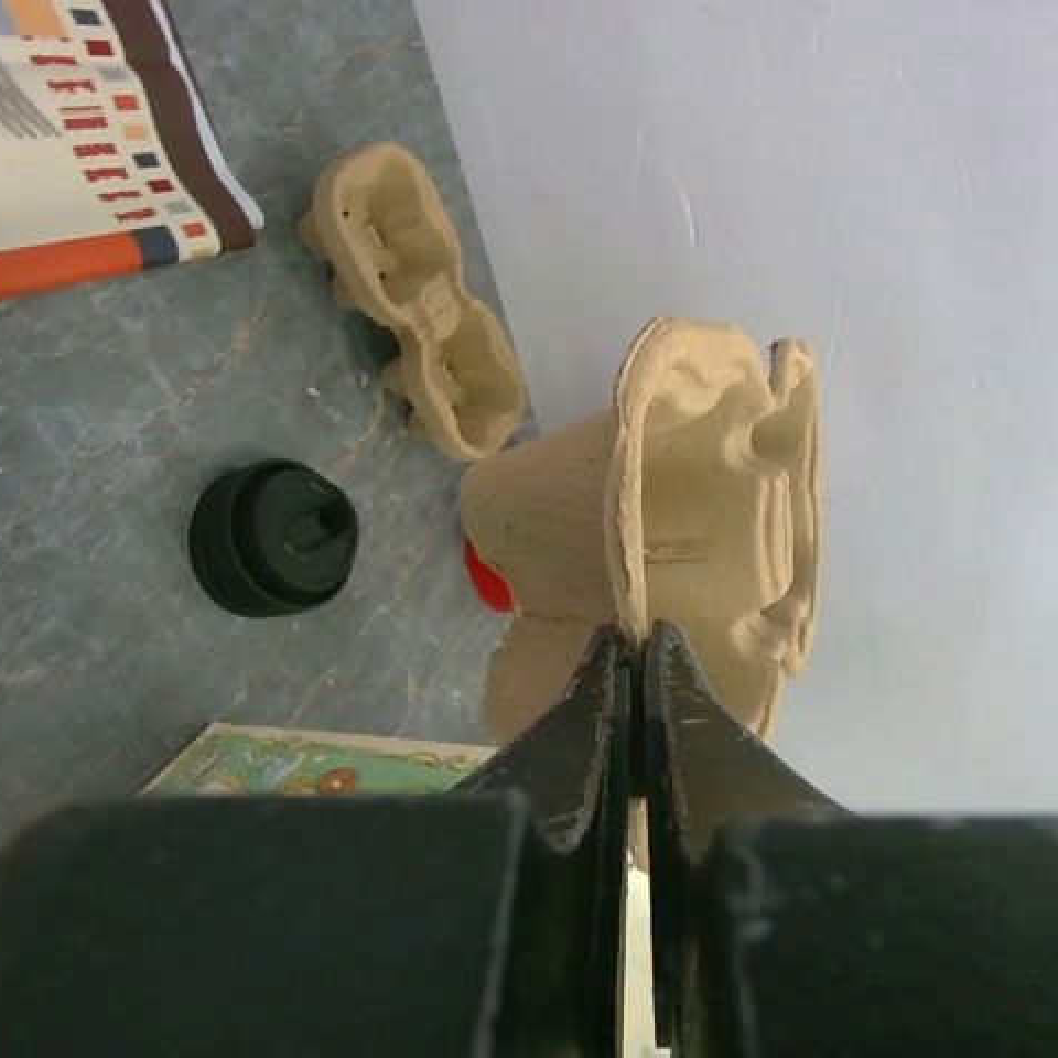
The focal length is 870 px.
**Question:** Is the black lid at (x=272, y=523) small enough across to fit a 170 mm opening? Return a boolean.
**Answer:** true

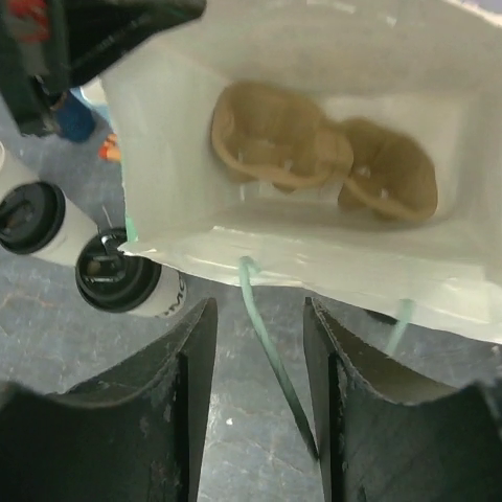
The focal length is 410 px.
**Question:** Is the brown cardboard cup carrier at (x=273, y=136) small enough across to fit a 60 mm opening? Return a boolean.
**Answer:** false

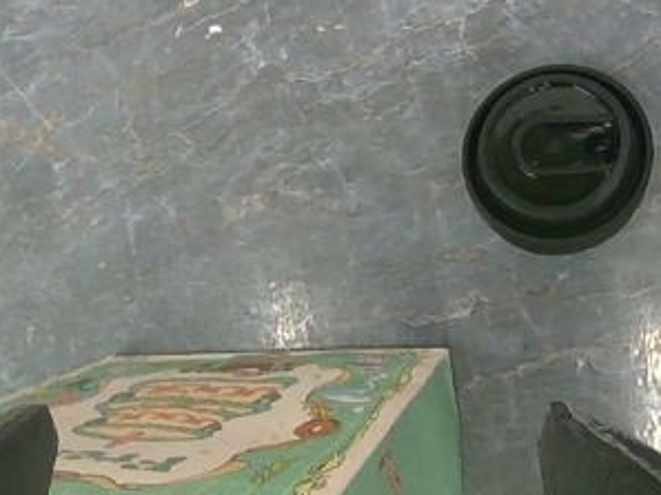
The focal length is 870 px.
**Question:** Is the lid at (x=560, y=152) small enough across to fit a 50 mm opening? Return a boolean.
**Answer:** false

